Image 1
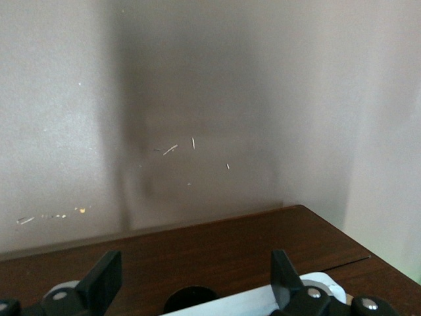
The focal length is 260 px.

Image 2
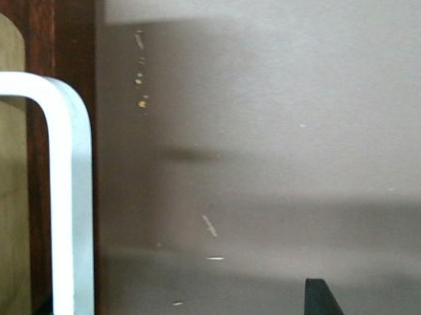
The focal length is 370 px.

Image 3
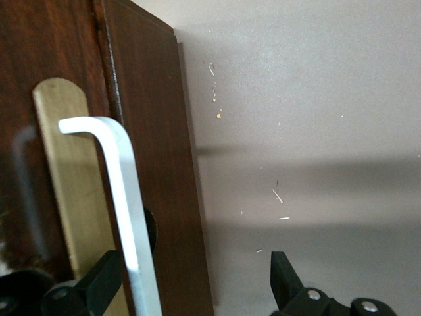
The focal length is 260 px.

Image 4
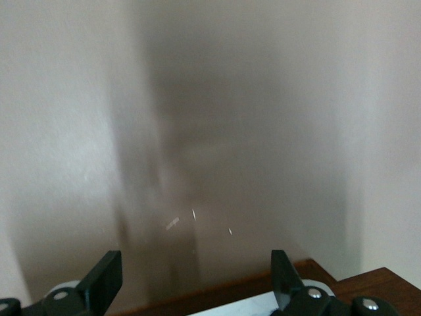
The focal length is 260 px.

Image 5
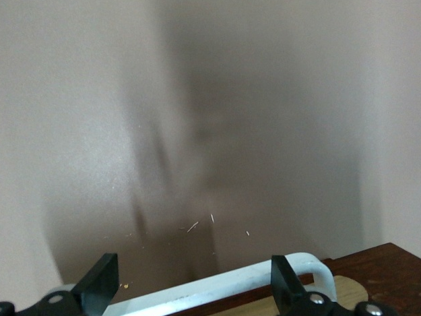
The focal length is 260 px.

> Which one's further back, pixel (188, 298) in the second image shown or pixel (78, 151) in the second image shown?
Pixel (188, 298) in the second image shown.
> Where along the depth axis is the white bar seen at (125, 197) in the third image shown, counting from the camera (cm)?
12 centimeters.
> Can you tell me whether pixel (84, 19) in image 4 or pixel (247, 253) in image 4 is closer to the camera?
Pixel (84, 19) in image 4.
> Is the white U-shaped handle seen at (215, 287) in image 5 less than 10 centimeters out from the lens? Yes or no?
No.
